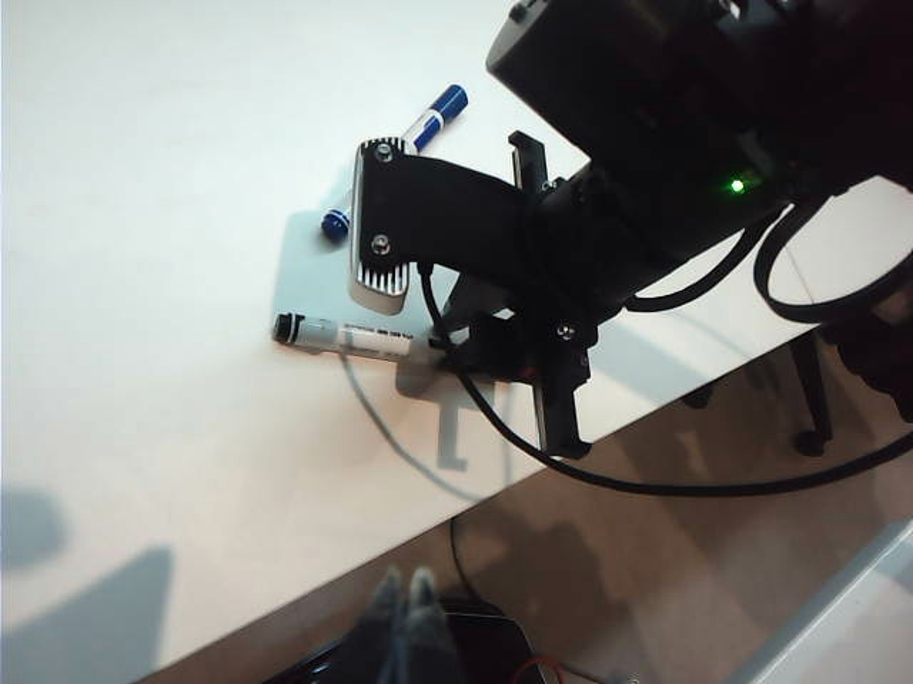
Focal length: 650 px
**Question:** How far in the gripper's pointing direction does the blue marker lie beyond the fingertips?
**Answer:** 374 millimeters.

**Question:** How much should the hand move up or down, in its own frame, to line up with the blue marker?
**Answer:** Up by 13 millimeters.

